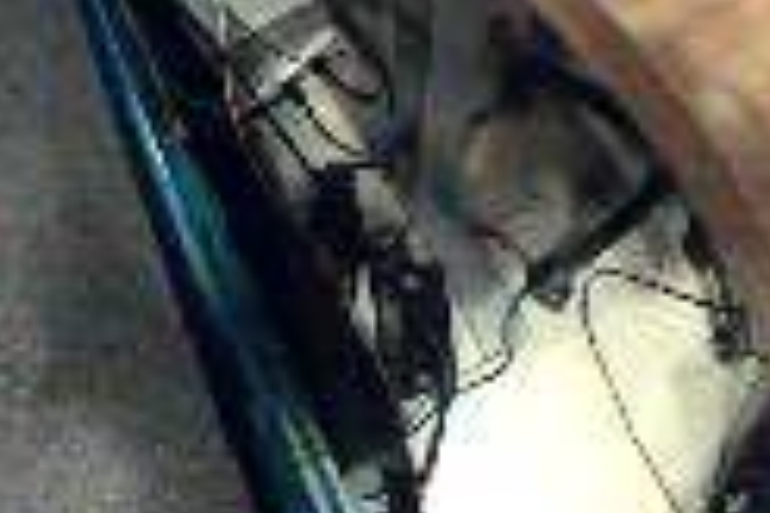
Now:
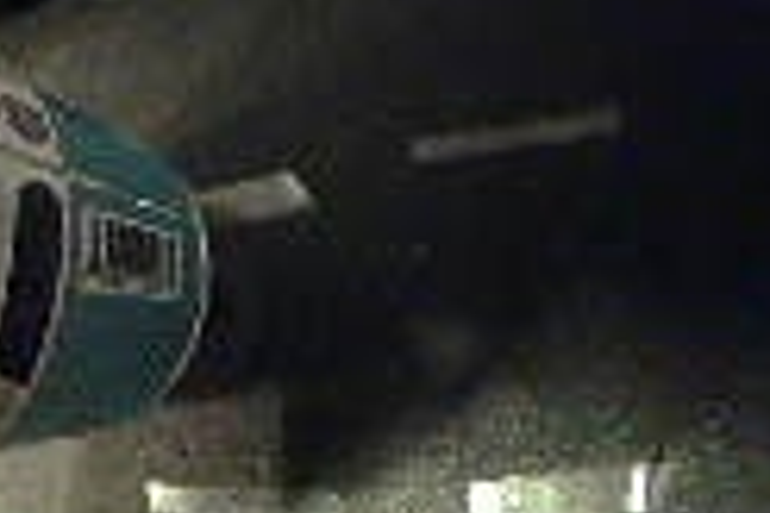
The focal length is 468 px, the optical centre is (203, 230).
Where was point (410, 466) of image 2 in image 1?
out of view
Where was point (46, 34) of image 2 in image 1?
out of view
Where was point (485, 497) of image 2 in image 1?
out of view
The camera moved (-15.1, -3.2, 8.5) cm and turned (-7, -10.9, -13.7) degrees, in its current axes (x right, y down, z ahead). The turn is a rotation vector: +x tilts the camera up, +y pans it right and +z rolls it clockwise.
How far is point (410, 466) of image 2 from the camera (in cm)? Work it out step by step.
In image 1: out of view, so can't triangulate
Depth ≈ 8.7 cm
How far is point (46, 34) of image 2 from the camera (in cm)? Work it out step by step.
In image 1: out of view, so can't triangulate
Depth ≈ 18.9 cm
